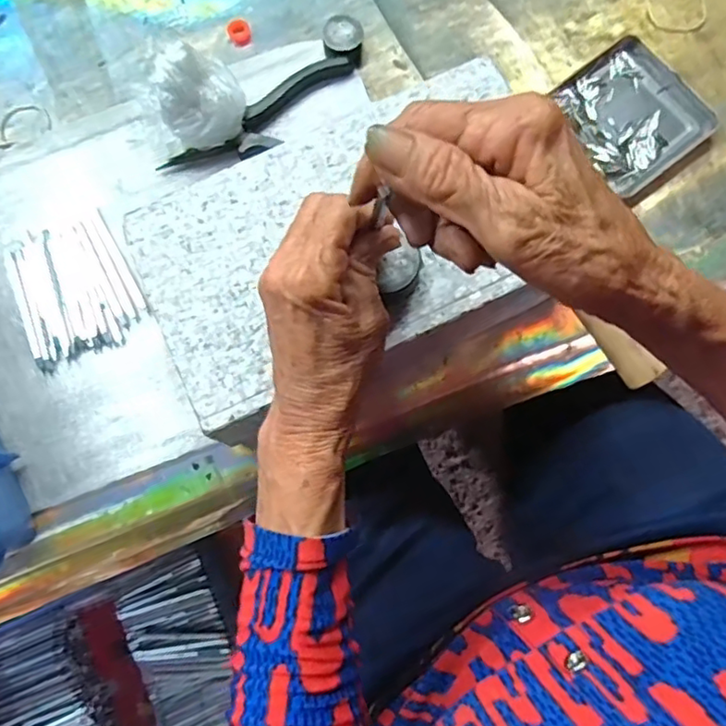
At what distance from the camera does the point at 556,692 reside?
278 millimetres

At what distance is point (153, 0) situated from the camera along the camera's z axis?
477 mm

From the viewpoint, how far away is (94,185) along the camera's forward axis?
0.438 metres

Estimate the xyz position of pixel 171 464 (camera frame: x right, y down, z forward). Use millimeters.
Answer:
(-128, 67, 398)

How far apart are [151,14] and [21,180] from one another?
0.169 meters

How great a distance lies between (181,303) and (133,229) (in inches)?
2.12

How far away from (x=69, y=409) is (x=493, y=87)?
34.2 cm

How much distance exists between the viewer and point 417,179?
0.206 metres

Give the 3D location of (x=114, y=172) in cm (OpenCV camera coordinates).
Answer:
(-18.4, -14.1, 44.1)

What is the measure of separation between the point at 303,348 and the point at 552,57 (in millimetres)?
338

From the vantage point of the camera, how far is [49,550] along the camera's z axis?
39.4 centimetres

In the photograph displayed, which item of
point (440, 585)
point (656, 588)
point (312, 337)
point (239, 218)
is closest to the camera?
point (312, 337)

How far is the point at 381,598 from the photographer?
1.317ft

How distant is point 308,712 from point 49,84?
475 mm

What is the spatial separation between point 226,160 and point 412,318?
209mm

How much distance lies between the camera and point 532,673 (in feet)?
0.980

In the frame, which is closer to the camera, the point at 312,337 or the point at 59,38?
the point at 312,337

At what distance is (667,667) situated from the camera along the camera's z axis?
10.17 inches

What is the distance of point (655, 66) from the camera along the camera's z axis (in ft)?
1.439

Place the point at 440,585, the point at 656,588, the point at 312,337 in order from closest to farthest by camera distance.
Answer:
the point at 312,337 → the point at 656,588 → the point at 440,585

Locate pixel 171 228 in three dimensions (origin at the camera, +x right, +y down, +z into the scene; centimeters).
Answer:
(-11.1, -7.8, 34.6)

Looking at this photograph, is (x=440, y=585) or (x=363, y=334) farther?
(x=440, y=585)

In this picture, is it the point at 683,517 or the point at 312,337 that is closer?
the point at 312,337
